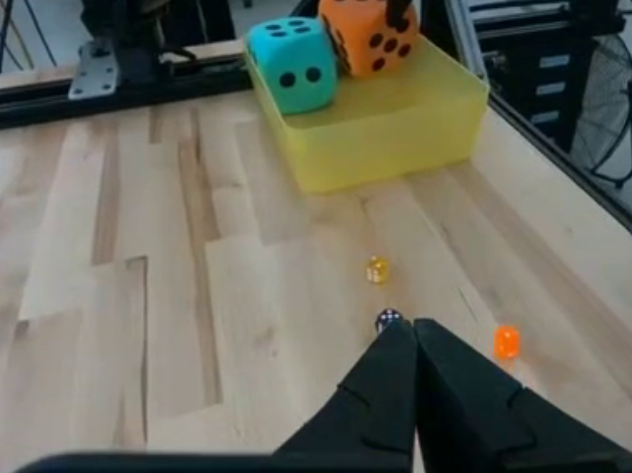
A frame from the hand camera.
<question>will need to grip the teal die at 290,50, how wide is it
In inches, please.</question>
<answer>3.0 in</answer>
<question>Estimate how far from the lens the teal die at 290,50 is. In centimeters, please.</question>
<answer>54.4 cm</answer>
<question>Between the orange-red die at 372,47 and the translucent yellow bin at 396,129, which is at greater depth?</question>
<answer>the orange-red die</answer>
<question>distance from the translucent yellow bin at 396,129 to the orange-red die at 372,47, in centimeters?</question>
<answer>14.7 cm</answer>
